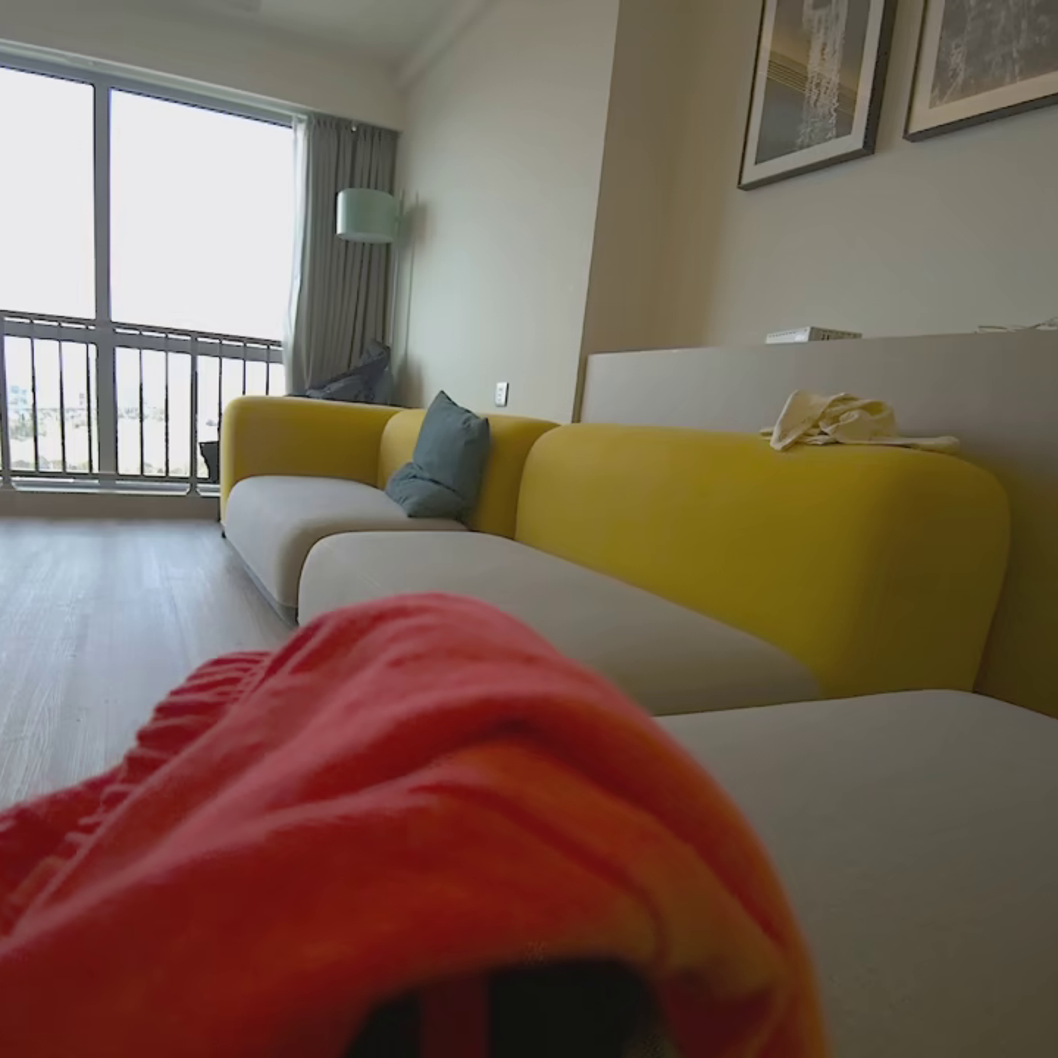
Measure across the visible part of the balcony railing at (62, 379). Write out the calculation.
Real size: about 75.9 cm
Opposite edges: (52, 483), (69, 317)
Size in pixels = sqrt((69 - 52)^2 + (483 - 317)^2) = 167 px
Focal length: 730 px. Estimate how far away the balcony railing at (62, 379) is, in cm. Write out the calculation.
Depth = focal length * real size / size in pixels = 730 * 75.9 / 167 = 331.8 cm
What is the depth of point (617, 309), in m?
2.184
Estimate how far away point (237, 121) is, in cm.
338.5
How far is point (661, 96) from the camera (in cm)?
211.9
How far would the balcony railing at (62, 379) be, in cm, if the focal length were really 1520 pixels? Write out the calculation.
Depth = focal length * real size / size in pixels = 1520 * 75.9 / 167 = 690.8 cm
